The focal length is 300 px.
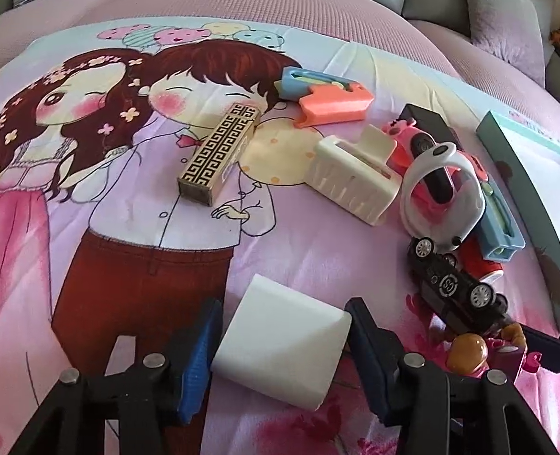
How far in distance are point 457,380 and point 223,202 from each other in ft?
0.446

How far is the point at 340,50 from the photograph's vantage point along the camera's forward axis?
29.4 cm

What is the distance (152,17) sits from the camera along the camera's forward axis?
0.308 m

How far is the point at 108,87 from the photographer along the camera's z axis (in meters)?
0.189

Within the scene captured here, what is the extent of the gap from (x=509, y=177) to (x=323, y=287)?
0.728 feet

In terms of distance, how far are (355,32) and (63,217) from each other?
461 mm

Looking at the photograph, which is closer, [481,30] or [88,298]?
[88,298]

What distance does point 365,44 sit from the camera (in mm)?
367

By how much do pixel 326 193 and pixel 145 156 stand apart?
0.112 meters

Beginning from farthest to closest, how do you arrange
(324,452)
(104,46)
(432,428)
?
(104,46) > (324,452) > (432,428)

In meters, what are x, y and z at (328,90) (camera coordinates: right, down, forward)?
(0.036, -0.103, 0.201)

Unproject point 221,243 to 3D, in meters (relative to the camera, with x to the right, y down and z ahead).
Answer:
(-0.028, 0.008, 0.142)

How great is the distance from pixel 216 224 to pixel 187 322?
52 millimetres

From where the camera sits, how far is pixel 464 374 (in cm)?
9.0

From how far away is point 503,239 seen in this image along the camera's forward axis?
0.436ft

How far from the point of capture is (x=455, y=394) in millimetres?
64

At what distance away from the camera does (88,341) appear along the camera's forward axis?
101mm

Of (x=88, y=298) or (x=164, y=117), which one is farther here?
(x=164, y=117)

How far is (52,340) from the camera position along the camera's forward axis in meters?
0.095

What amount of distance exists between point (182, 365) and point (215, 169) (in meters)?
0.105

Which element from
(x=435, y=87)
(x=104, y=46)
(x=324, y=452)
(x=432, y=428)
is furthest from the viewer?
(x=435, y=87)

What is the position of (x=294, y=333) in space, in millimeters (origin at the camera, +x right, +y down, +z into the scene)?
(5, 37, 99)

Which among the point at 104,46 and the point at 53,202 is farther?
the point at 104,46
